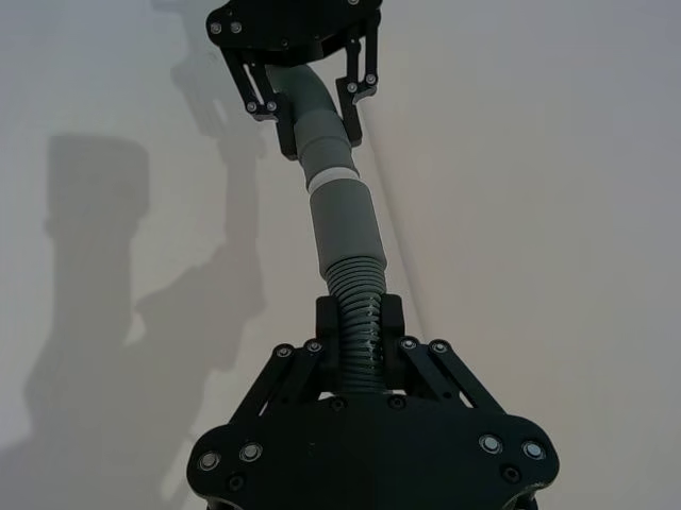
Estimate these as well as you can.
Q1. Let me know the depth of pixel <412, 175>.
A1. 48 centimeters

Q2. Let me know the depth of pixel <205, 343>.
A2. 27 centimeters

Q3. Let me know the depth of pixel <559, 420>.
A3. 40 centimeters

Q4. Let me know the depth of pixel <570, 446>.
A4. 40 centimeters

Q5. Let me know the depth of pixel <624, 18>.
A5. 34 centimeters

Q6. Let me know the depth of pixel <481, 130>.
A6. 44 centimeters

